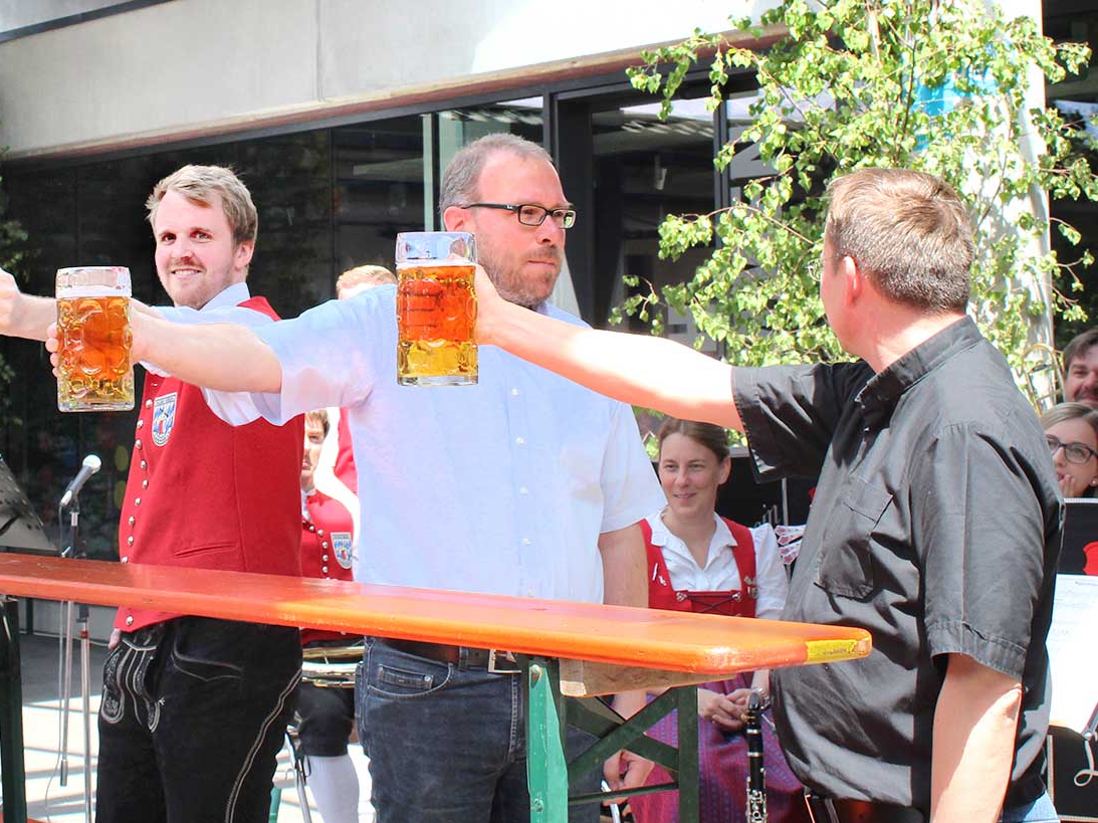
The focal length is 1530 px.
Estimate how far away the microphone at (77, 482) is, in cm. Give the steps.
Opposite edges: (98, 456), (58, 504)
True span across the line of sight: about 24.9 cm
Span in pixels = sqrt((98 - 58)^2 + (504 - 456)^2) = 62 px
Distance from the camera = focal length * true span / span in pixels = 1530 * 24.9 / 62 = 614.5 cm
